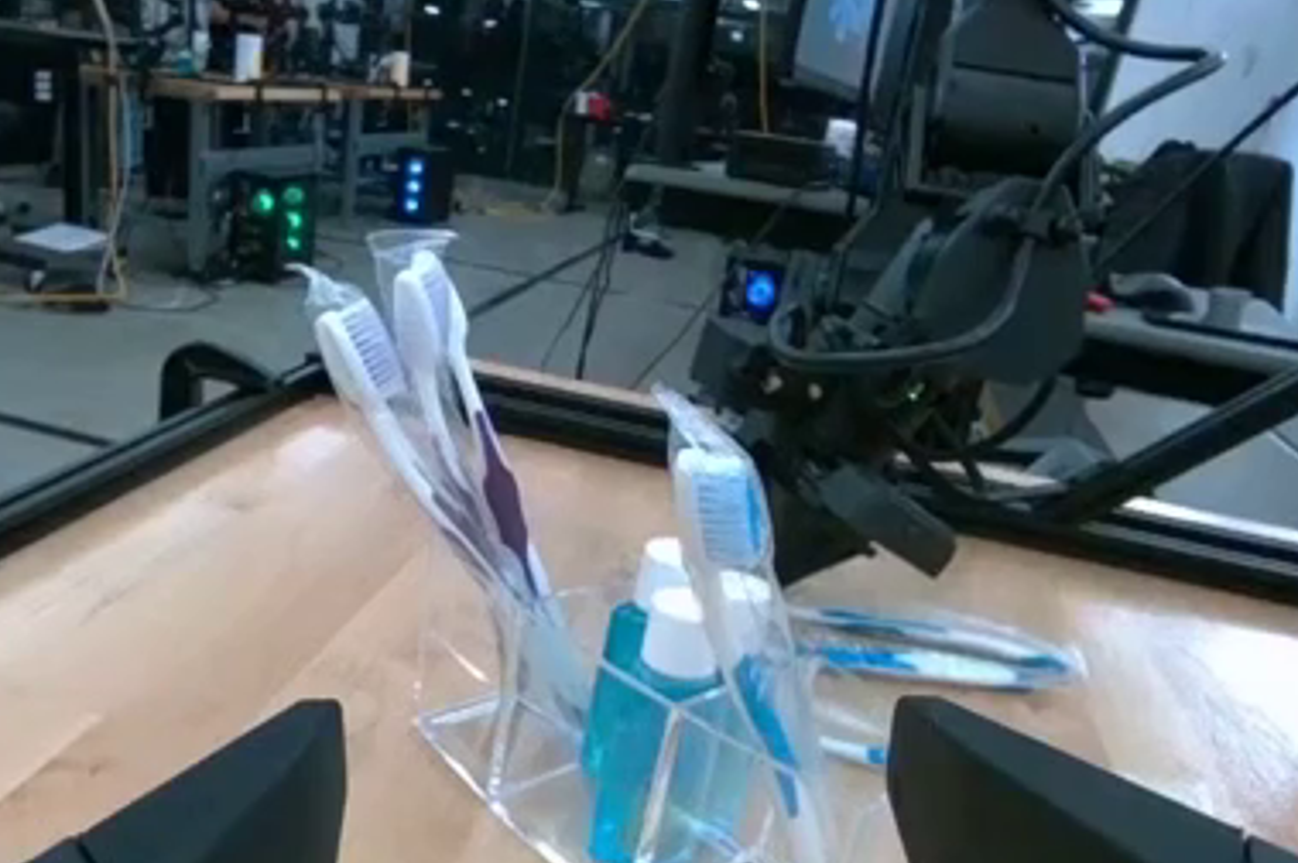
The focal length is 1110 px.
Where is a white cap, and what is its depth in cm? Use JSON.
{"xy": [679, 652], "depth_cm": 33.7}
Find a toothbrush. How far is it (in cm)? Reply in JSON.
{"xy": [717, 481], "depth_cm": 29.3}
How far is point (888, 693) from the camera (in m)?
0.48
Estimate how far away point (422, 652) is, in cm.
46.6
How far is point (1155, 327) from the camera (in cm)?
110.0
